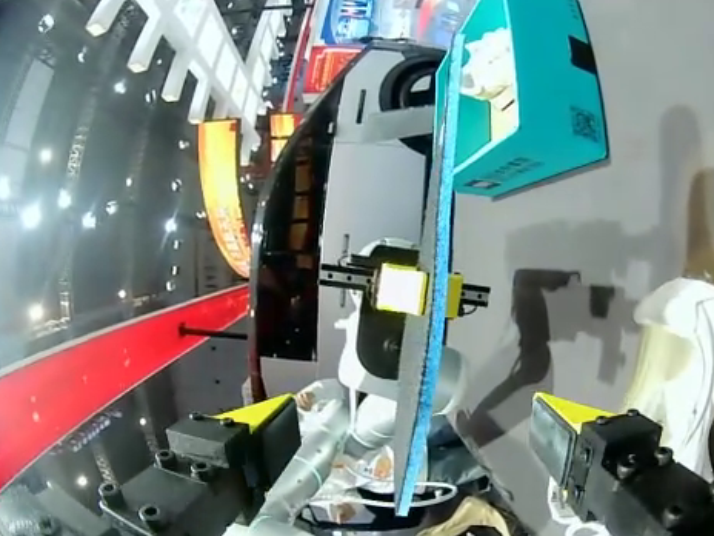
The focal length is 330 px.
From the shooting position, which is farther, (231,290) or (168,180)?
(231,290)

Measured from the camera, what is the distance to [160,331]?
5.570m

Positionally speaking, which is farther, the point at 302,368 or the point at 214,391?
the point at 214,391

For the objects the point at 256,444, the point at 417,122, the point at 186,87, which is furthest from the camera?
the point at 186,87

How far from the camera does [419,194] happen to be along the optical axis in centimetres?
264.8

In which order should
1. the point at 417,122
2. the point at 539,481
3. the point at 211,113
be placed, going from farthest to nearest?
the point at 211,113 > the point at 417,122 > the point at 539,481

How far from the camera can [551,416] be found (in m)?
0.085

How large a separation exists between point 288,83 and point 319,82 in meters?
0.730

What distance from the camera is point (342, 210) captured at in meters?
2.580

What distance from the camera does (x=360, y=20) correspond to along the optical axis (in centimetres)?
589.9

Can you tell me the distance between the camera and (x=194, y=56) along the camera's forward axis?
514.5 cm

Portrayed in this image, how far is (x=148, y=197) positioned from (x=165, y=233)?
2.742 feet

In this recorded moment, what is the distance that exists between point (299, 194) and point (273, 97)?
16.596 ft

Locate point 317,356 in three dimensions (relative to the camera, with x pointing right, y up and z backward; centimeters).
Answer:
(-34.1, -72.7, -264.6)

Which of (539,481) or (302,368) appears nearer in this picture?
(539,481)

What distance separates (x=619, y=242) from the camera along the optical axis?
0.947ft

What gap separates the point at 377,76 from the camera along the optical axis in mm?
2569

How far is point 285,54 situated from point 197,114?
2.398 m

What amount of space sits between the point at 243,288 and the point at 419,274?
24.182 feet

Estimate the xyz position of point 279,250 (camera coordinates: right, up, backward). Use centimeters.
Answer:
(-66.5, 15.3, -272.9)

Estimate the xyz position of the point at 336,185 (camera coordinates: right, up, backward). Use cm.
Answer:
(-17.9, 65.9, -257.1)

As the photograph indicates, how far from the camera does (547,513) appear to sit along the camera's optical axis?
0.340 meters

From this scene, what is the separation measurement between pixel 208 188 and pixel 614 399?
281.80 inches
